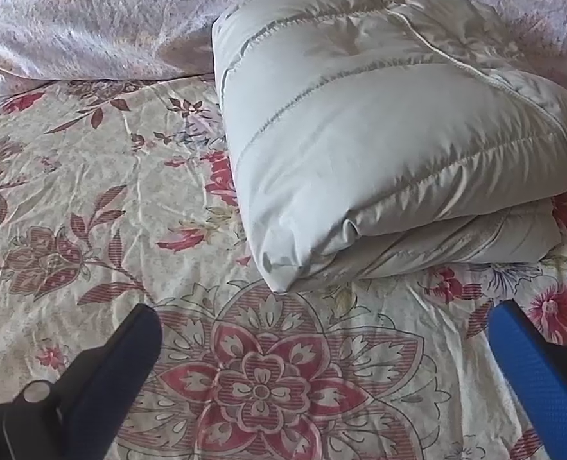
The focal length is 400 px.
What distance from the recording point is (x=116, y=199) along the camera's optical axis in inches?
12.81

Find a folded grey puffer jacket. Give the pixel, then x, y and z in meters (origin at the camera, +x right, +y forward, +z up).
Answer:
(393, 139), at (0.060, 0.208, 0.050)

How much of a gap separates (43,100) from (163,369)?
42.8 centimetres

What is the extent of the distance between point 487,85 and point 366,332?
0.188m

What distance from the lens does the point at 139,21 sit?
1.367 ft

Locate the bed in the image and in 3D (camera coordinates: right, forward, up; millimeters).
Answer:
(41,267), at (-196, 274, -33)

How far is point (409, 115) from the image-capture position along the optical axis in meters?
0.214

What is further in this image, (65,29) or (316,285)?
(65,29)

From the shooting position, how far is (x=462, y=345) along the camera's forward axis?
0.231 m

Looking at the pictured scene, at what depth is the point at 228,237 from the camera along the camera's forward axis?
11.73 inches

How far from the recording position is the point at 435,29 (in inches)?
11.93

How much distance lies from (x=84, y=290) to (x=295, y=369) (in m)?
0.162

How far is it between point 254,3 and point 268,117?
0.146 meters

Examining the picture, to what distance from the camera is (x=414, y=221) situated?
21.2cm

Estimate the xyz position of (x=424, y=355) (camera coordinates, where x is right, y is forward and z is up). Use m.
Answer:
(0.086, 0.229, -0.080)

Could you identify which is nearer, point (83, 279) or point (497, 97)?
point (497, 97)

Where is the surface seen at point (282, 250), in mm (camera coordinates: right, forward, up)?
(0, 227, -12)

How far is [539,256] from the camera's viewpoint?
26.6cm

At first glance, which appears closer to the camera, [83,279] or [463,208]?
[463,208]
